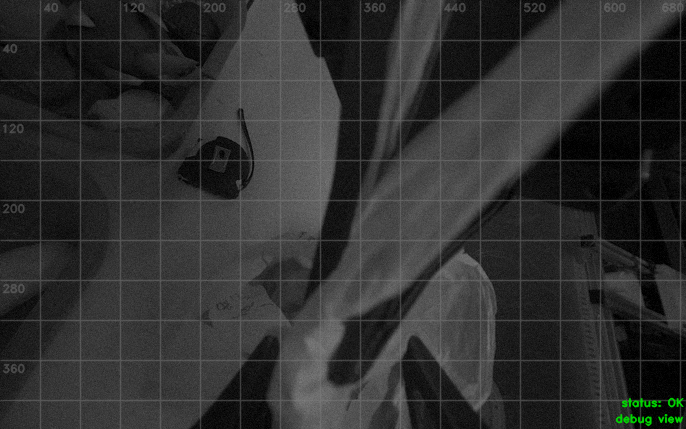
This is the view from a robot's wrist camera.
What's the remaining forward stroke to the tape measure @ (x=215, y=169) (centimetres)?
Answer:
23.0
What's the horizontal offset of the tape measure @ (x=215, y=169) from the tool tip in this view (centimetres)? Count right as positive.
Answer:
-15.4
